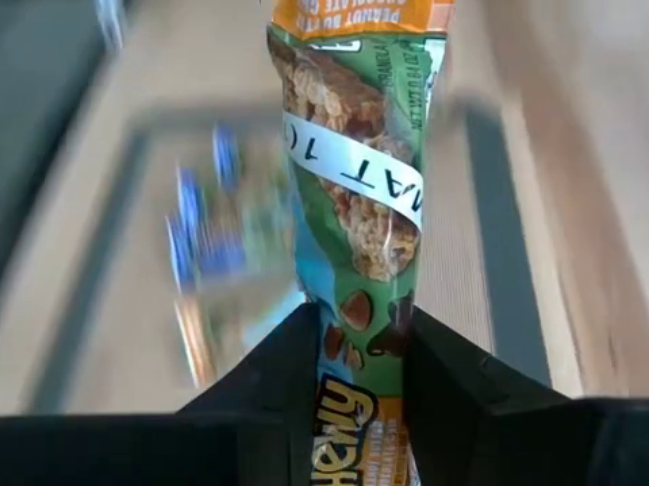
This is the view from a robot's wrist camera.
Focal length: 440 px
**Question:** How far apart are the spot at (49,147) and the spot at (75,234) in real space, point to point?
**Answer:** 11.0 cm

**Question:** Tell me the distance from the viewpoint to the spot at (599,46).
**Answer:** 36.2 cm

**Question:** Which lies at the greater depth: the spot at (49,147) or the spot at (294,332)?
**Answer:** The spot at (49,147)

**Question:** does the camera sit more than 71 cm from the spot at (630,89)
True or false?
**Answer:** False

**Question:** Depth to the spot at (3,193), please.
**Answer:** 34.5 cm

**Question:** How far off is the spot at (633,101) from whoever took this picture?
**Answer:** 32.9 cm

